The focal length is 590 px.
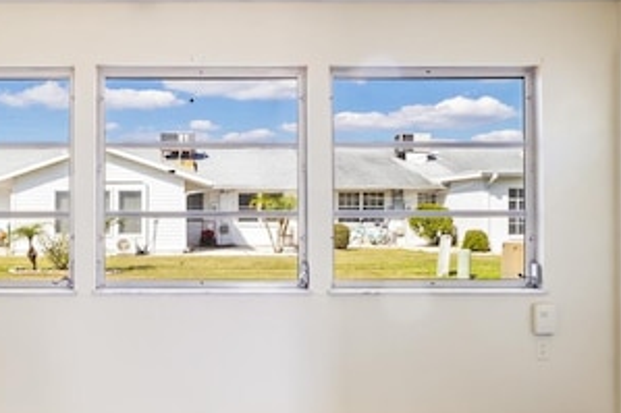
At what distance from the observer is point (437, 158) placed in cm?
380

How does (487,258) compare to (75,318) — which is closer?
(75,318)

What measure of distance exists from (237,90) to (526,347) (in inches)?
90.6

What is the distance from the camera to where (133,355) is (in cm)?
330

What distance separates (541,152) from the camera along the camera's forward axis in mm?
3799

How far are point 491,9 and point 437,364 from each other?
83.5 inches

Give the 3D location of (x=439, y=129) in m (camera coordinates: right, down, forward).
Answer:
(0.75, -0.46, 3.81)

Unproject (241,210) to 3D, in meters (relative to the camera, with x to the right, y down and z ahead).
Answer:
(-0.44, 0.03, 3.58)

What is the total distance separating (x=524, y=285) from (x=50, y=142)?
3.00 meters

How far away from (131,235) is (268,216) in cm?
85

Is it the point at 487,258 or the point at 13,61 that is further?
the point at 487,258

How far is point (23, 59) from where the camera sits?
3266 mm

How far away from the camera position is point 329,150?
3.60 metres

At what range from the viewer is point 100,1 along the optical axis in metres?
3.33

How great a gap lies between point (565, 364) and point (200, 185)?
241 centimetres

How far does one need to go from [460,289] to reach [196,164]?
5.70ft

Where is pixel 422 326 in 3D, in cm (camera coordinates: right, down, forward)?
(63, 72, 362)

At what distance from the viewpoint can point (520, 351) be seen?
3720 mm

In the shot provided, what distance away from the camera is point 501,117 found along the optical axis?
388 centimetres

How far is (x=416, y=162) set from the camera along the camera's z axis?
3.78 metres
